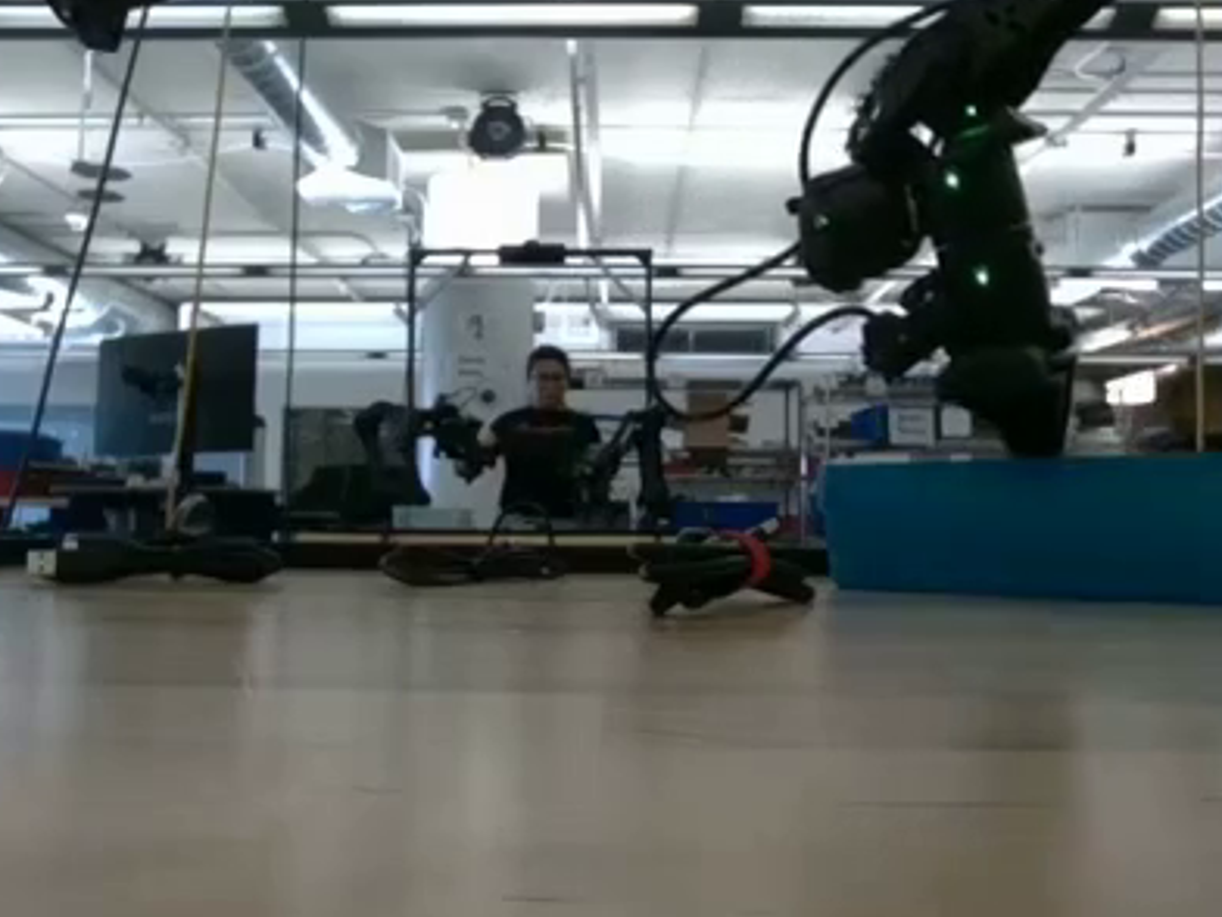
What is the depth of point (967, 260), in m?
0.590
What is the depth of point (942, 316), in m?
0.604
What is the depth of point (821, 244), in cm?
63.9
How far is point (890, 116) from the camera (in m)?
0.598
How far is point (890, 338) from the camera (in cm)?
60.9
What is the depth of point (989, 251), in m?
0.583
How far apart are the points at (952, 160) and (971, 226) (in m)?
0.039
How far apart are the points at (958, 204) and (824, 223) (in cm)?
8.3
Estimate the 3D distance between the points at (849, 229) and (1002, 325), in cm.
10.8
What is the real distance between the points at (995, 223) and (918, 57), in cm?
10.7
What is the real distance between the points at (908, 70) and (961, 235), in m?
0.102
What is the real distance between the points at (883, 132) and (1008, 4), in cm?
9.5
